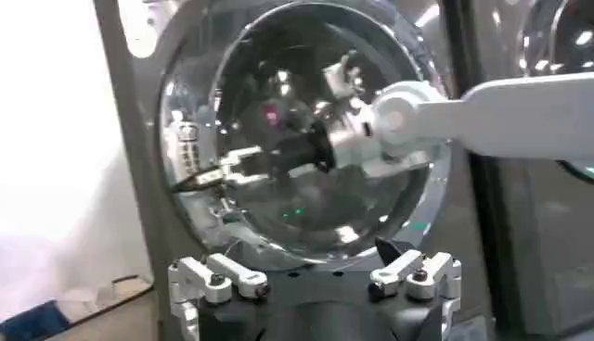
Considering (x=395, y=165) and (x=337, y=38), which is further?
(x=337, y=38)

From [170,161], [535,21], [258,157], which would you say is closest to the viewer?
[258,157]

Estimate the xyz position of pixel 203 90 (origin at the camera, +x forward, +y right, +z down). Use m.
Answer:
(0.496, -0.148, -0.131)

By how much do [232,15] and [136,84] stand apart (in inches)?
7.63

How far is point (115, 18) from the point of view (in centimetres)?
49.3

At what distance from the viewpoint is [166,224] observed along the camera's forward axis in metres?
0.515

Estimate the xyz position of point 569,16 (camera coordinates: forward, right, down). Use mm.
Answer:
(692, 621, -350)

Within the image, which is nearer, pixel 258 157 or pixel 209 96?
pixel 258 157

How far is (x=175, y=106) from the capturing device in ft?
1.581

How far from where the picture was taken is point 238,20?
50.1cm

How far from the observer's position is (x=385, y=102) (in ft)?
1.174

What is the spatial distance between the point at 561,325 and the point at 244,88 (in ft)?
2.945

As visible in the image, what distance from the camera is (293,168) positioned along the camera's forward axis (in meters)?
0.365

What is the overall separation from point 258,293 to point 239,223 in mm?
267

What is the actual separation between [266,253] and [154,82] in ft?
1.103

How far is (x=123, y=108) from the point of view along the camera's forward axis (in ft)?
1.676

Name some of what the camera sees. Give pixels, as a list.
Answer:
- door (279, 102)

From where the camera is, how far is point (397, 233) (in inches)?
23.44
